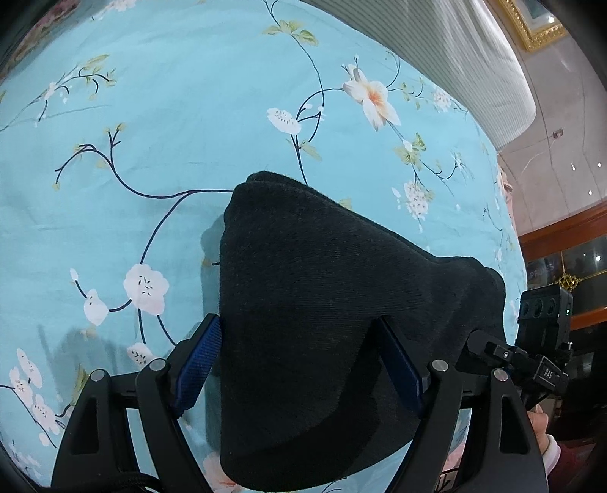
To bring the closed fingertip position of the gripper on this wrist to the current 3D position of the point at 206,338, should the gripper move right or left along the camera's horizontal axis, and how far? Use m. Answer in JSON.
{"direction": "left", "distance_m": 0.042}

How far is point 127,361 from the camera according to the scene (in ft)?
0.337

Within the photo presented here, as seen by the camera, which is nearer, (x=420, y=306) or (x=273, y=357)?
(x=273, y=357)

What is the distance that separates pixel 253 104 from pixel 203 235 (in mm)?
133

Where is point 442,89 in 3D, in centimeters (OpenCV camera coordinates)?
(36.3, -41.5, 39.8)

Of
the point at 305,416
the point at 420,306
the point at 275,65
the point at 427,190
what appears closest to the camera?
the point at 305,416

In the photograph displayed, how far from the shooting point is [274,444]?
92 mm

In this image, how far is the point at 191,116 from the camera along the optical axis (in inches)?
6.27

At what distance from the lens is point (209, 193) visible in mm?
155

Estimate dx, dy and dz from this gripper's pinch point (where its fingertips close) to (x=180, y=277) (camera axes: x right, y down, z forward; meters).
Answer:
(-0.074, -0.020, 0.003)

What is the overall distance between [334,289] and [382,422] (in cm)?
8.8

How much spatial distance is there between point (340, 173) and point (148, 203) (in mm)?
165

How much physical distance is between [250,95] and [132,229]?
0.159m

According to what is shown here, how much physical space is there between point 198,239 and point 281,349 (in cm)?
8.9

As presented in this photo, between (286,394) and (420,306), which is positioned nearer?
(286,394)

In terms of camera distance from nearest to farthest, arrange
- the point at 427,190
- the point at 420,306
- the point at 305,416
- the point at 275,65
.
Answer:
the point at 305,416
the point at 420,306
the point at 275,65
the point at 427,190

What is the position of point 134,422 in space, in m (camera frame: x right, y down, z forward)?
(-0.103, 0.106, 0.090)

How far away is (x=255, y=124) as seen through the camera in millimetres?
181

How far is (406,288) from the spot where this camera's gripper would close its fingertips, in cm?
6.6

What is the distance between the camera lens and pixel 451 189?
326mm

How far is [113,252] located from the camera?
114mm

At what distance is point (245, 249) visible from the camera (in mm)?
118

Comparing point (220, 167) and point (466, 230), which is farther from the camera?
point (466, 230)

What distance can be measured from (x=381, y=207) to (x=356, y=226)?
118 millimetres

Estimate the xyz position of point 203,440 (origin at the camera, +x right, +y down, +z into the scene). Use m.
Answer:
(-0.062, 0.122, 0.107)

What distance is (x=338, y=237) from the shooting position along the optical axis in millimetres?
122

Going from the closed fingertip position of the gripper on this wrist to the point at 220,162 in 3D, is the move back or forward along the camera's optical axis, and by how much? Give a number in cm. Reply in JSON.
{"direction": "forward", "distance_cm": 3.2}
